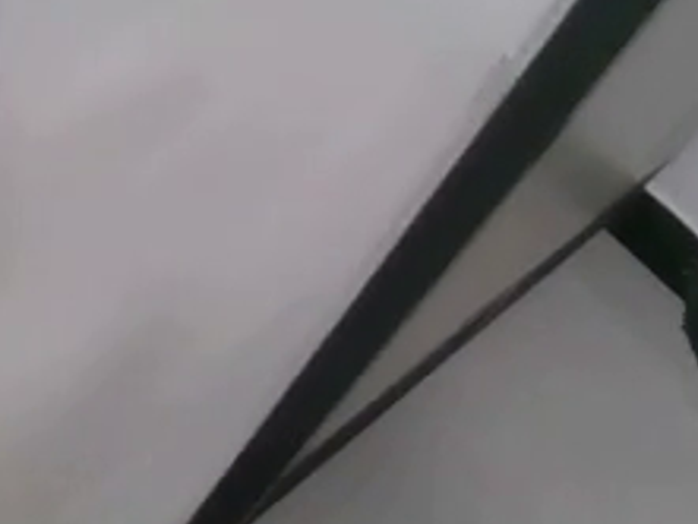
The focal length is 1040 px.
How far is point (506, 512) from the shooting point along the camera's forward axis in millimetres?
1024

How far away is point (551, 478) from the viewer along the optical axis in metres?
1.076

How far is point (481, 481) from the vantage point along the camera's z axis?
3.367ft

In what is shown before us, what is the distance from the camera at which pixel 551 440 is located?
1.107 meters

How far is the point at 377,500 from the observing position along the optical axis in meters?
0.951

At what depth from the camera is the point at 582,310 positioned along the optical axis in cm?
124.9

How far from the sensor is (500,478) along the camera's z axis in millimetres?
1041

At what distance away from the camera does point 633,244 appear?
1.420 meters
